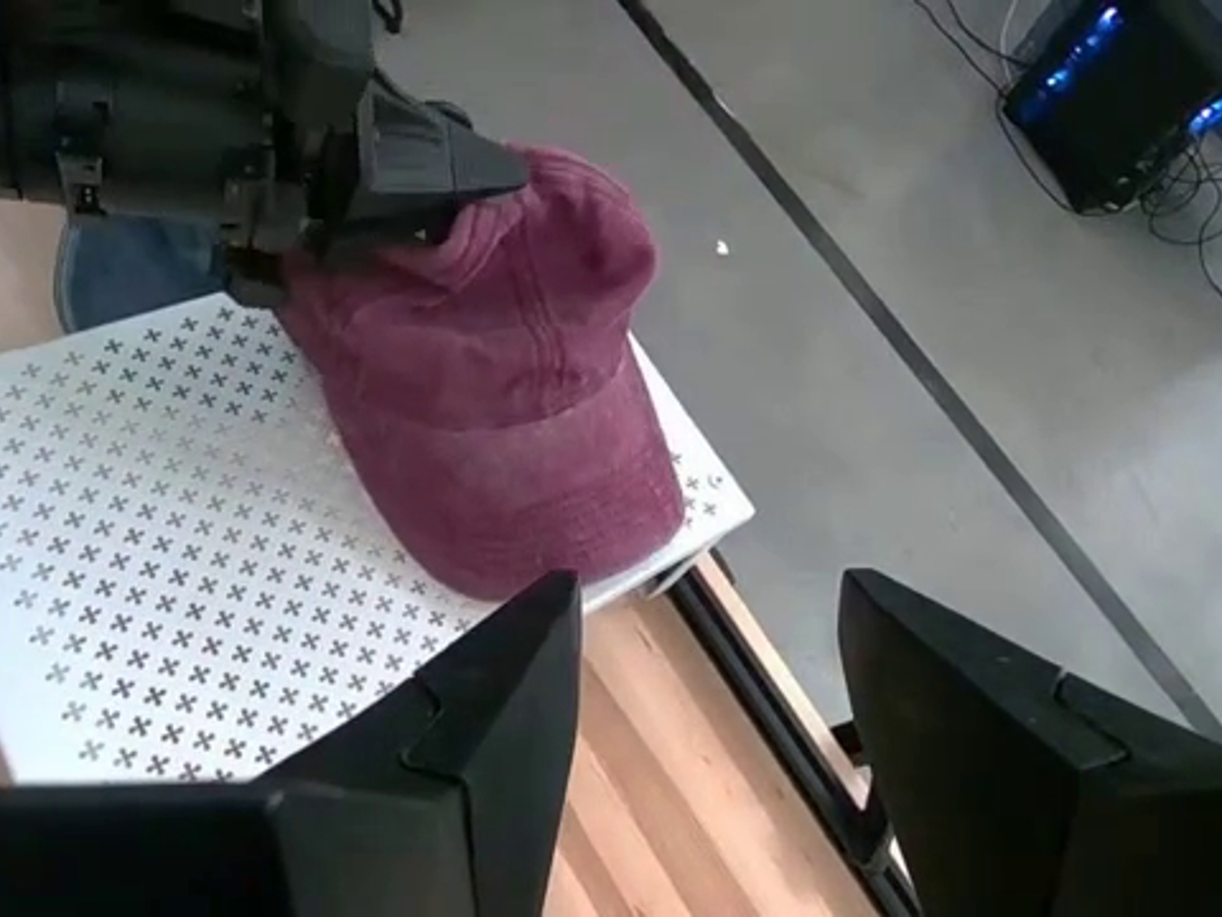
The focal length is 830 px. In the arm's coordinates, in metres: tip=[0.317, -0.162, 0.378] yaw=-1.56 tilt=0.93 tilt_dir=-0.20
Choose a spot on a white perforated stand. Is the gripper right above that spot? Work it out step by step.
White perforated stand: at (146, 599)
Where the gripper would land: (499, 832)
Gap right in the picture ≈ -0.145 m
Gap up in the picture ≈ 0.077 m
Picture right, in the arm's axes = (cos(yaw), sin(yaw)) = (cos(-1.56), sin(-1.56)) = (0.011, -1.000)
Picture up, in the arm's axes = (-sin(yaw), cos(yaw)) = (1.000, 0.011)
Move = gap right * picture right + gap up * picture up = -0.145 * (0.011, -1.000) + 0.077 * (1.000, 0.011) = (0.075, 0.146) m
Target = tip + move = (0.317, -0.162) + (0.075, 0.146) = (0.392, -0.016) m
Distance to move = sqrt(0.075^2 + 0.146^2) = 0.164 m
Lined up (within 0.02 m)? 0.164 >= 0.02, so no
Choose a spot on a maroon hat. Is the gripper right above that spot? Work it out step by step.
Maroon hat: at (495, 370)
Where the gripper would land: (499, 832)
Gap right in the picture ≈ -0.025 m
Gap up in the picture ≈ 0.169 m
Picture right, in the arm's axes = (cos(yaw), sin(yaw)) = (cos(-1.56), sin(-1.56)) = (0.011, -1.000)
Picture up, in the arm's axes = (-sin(yaw), cos(yaw)) = (1.000, 0.011)
Move = gap right * picture right + gap up * picture up = -0.025 * (0.011, -1.000) + 0.169 * (1.000, 0.011) = (0.169, 0.027) m
Target = tip + move = (0.317, -0.162) + (0.169, 0.027) = (0.486, -0.135) m
Distance to move = sqrt(0.169^2 + 0.027^2) = 0.171 m
Lined up (within 0.02 m)? 0.171 >= 0.02, so no
